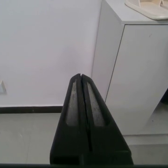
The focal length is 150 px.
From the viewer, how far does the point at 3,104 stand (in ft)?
3.32

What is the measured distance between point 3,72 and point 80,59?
462 millimetres

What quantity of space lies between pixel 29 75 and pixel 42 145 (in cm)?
45.6

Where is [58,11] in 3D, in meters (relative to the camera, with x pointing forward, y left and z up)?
(0.698, 0.122, 0.335)

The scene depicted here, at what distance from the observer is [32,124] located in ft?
3.38

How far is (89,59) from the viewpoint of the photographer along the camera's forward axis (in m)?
0.87

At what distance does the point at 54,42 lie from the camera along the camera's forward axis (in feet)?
2.58

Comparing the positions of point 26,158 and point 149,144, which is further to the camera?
point 149,144

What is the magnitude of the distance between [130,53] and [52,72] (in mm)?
503

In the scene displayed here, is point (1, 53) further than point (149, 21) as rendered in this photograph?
Yes

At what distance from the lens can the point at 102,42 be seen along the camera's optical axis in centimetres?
69.2

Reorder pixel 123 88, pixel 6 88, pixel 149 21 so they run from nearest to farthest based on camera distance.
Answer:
pixel 149 21
pixel 123 88
pixel 6 88

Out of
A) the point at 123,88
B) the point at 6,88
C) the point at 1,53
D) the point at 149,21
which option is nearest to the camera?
the point at 149,21

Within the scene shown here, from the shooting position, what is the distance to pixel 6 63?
32.25 inches

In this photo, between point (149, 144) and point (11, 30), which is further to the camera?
point (149, 144)

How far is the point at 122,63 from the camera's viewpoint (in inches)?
21.99

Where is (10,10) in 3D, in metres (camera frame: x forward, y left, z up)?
(0.659, 0.335, 0.335)

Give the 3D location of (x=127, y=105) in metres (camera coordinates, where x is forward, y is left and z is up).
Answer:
(0.725, -0.197, -0.099)

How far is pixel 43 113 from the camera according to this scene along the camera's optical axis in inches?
43.36

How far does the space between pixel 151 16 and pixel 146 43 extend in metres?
0.09

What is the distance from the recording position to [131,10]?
530mm

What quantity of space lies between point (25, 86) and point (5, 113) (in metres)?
0.31

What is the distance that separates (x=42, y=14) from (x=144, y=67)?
0.50 m
